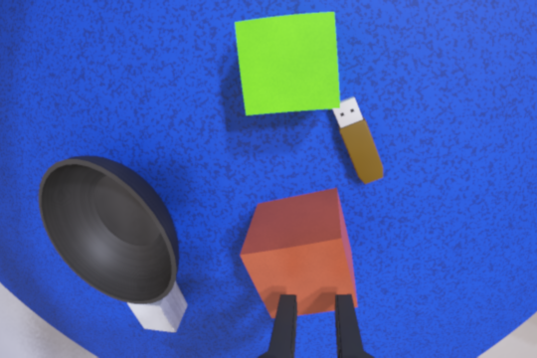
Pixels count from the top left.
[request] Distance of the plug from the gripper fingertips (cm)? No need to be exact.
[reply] 8 centimeters
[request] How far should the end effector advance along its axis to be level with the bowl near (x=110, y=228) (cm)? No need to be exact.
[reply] 6 centimeters
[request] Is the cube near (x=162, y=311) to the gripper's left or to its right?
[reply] Left
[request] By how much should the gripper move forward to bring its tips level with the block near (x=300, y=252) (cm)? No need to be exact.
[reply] 1 centimeter
